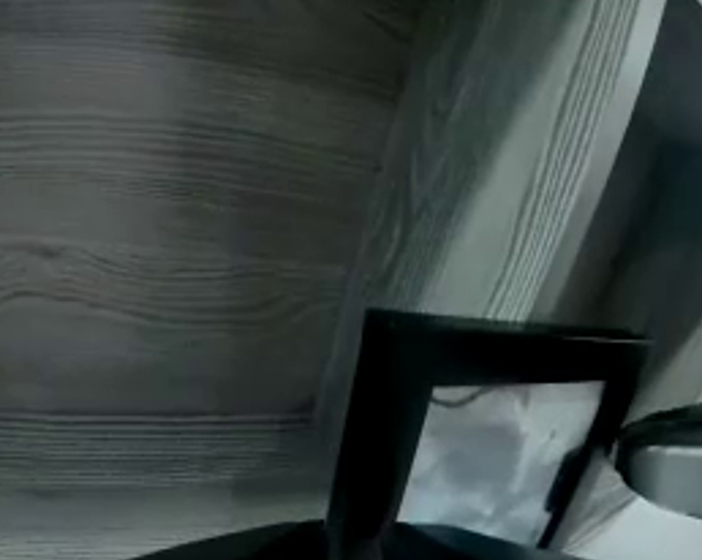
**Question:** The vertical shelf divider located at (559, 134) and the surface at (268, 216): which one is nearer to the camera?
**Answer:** the vertical shelf divider located at (559, 134)

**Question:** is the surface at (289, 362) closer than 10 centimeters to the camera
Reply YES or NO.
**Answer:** NO

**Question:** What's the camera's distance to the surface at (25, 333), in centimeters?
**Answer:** 19.3 centimeters

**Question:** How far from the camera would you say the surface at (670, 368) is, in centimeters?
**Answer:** 27.8 centimeters

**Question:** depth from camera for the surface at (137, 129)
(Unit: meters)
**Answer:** 0.179 meters

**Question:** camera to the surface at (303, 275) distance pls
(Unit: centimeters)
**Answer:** 23.9 centimeters

